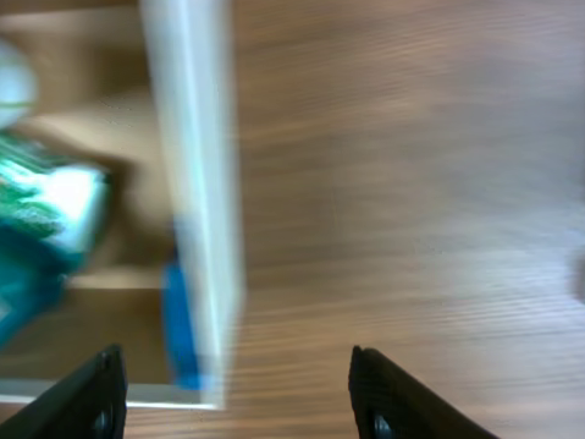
Along the tool axis, the green soap packet sits beyond the tool tip by six inches.
